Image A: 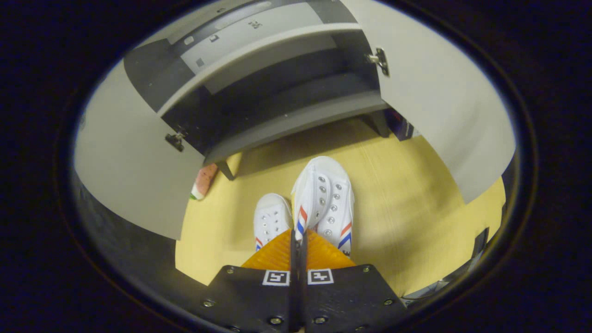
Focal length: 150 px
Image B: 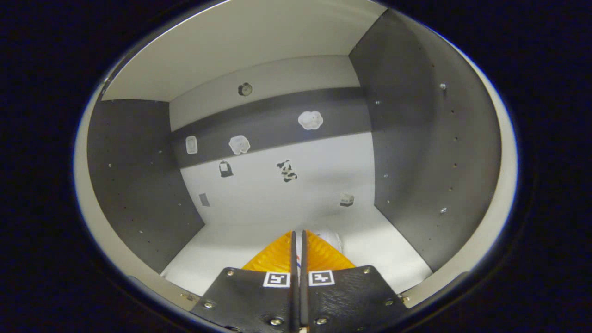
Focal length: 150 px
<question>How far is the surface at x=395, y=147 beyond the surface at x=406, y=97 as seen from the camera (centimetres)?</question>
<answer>7.2</answer>
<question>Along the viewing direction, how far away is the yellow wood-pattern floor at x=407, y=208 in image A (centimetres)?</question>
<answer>21.0</answer>
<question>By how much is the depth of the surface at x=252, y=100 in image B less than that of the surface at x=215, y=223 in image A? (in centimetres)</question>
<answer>7.0</answer>
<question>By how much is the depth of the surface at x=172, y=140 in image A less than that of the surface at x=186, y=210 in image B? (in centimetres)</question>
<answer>8.0</answer>
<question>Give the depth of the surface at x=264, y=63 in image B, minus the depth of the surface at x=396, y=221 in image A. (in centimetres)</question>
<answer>3.4</answer>
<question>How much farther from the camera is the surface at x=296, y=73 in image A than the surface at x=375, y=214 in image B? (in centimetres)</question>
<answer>15.4</answer>
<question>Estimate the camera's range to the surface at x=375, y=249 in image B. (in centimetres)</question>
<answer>20.8</answer>
